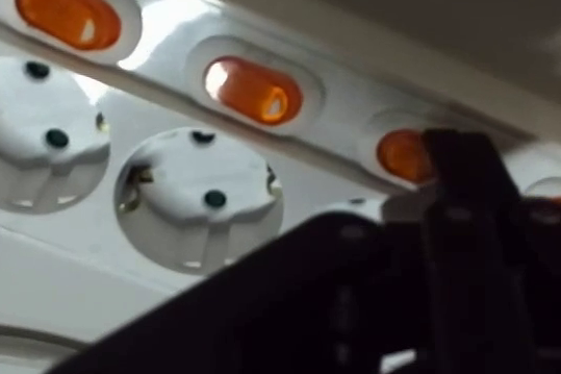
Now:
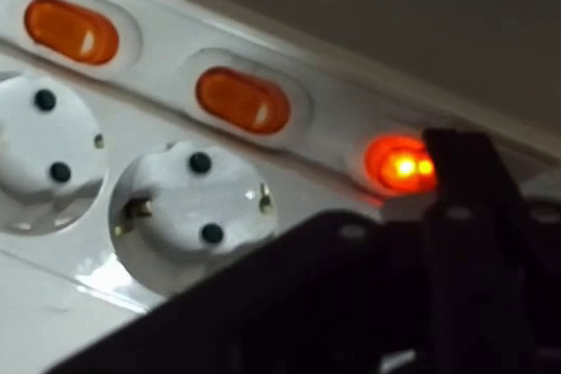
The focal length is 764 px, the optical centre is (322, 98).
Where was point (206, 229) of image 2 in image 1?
[209, 195]
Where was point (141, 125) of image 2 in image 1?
[145, 112]
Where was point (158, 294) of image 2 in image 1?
[163, 267]
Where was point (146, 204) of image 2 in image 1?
[148, 171]
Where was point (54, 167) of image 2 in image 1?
[50, 133]
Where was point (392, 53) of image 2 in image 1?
[399, 10]
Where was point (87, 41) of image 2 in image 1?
[87, 26]
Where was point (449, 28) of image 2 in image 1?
out of view
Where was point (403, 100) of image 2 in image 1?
[419, 93]
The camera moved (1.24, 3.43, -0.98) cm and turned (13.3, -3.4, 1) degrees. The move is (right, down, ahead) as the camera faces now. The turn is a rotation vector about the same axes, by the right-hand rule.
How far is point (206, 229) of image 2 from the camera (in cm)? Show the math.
Match in image 1: (209, 195)
Lens distortion: small
Corrected for the turn = (209, 195) rotated by (-13.3, 3.4, -1) degrees = (253, 385)
Parallax in y = 385 - 229 = 156 px
Pixels from centre = 385 - 98 = 287 px
Depth = (focal length · move down - pixels from centre · move ahead) / parallax = (764 · 3.43 - 287 · (-0.98)) / 156 = (2620.52 - (-281.26)) / 156 = 2901.78 / 156 = 18.6 cm
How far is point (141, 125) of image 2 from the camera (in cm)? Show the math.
Match in image 1: (145, 112)
Lens distortion: small
Corrected for the turn = (145, 112) rotated by (-13.3, 3.4, -1) degrees = (189, 295)
Parallax in y = 295 - 125 = 170 px
Pixels from centre = 295 - 98 = 197 px
Depth = (focal length · move down - pixels from centre · move ahead) / parallax = (764 · 3.43 - 197 · (-0.98)) / 170 = (2620.52 - (-193.06)) / 170 = 2813.58 / 170 = 16.6 cm
